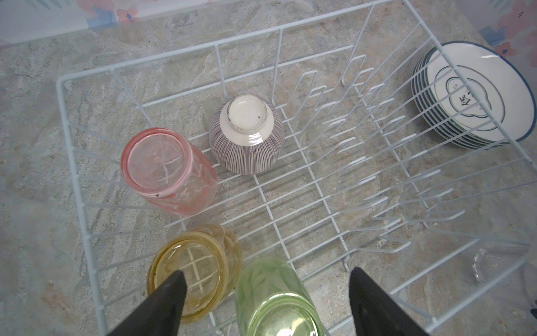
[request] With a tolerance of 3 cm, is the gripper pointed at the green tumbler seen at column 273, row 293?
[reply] No.
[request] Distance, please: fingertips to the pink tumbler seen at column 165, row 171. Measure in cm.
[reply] 13.1 cm.
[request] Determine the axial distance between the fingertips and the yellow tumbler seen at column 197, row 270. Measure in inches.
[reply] 1.7 in.
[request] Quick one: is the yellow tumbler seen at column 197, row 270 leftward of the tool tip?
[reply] Yes.
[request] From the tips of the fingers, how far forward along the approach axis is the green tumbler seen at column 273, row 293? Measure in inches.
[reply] 1.5 in.
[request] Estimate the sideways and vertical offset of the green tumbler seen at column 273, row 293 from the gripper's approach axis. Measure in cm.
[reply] 0.9 cm right, then 6.8 cm down.
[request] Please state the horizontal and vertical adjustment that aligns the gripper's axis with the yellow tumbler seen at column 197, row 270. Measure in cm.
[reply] 5.3 cm left, then 4.8 cm down.
